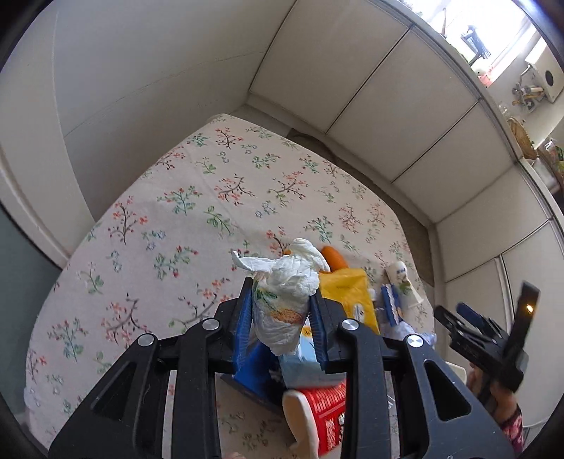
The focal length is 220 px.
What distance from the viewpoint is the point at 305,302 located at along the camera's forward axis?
10.6 centimetres

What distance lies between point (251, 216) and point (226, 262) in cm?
7.0

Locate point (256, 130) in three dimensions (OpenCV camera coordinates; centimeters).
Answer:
(-4.8, -19.2, 38.1)

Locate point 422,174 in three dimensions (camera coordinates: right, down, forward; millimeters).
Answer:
(670, -268, 851)

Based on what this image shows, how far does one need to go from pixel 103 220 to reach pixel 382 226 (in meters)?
0.468

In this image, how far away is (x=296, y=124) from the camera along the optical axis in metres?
0.915

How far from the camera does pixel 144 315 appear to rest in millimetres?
174

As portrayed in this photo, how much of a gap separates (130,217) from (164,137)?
35.9cm

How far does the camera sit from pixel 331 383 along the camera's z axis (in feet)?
0.448

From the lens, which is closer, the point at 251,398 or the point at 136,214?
the point at 251,398

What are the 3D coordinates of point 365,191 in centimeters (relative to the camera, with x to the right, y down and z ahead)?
(17.6, -8.3, 43.2)

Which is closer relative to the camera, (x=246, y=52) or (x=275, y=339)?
(x=275, y=339)

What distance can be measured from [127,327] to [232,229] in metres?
0.170

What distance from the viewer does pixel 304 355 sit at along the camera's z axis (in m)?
0.133

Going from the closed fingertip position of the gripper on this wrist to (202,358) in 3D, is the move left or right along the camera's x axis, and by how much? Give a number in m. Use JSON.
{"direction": "left", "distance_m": 0.025}

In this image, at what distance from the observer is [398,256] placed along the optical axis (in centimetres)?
40.2

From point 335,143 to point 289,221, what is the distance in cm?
77.0

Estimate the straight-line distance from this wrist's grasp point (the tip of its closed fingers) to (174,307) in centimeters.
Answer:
13.3

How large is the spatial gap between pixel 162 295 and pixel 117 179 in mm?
340

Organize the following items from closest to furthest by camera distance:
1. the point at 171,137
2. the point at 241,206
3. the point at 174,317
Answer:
1. the point at 174,317
2. the point at 241,206
3. the point at 171,137

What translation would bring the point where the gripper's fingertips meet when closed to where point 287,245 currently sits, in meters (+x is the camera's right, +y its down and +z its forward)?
(0.008, -0.017, 0.153)

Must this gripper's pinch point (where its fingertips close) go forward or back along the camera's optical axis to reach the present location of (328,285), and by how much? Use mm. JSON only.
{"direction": "forward", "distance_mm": 112}

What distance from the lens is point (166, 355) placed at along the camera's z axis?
61mm

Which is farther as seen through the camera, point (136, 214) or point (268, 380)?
point (136, 214)

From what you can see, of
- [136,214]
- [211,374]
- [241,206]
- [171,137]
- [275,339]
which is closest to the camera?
[211,374]

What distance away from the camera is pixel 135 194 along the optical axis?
22.5 cm

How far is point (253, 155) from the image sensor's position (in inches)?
13.52
